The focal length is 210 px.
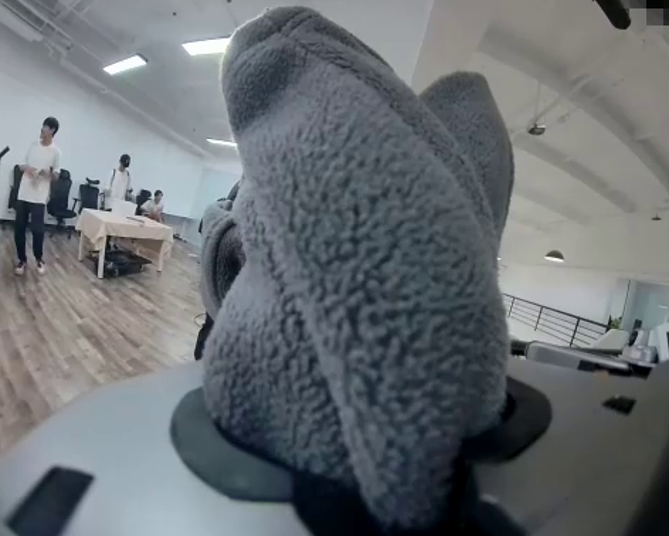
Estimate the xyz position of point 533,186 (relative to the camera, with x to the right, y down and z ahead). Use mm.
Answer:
(4438, -1746, 3331)

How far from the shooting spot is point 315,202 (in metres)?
0.065

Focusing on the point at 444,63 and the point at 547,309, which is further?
the point at 547,309

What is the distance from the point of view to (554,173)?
8.456ft

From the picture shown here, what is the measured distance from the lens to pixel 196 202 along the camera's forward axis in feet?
16.759

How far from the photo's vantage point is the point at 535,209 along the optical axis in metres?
4.176

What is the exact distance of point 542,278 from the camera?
461.5 centimetres

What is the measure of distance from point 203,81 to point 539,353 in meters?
5.278

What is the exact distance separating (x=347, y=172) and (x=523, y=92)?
3391 mm

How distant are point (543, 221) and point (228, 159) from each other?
371.84 inches

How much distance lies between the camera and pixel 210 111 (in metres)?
4.020

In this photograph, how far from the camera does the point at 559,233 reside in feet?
13.517

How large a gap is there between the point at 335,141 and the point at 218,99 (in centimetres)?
550.8

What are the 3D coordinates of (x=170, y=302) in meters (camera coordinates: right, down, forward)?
(-2.059, 0.474, 2.418)

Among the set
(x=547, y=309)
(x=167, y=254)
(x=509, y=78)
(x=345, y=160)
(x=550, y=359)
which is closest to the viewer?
(x=345, y=160)

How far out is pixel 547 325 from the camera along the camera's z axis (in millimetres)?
4368

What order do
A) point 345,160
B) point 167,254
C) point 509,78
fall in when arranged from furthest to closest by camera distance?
point 167,254 > point 509,78 > point 345,160

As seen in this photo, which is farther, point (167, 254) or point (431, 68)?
point (167, 254)

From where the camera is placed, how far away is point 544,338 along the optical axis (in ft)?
14.351

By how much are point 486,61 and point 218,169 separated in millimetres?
6011

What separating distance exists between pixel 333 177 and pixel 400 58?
316.6 centimetres

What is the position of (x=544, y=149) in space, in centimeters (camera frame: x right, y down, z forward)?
(350.6, -193.1, 220.9)
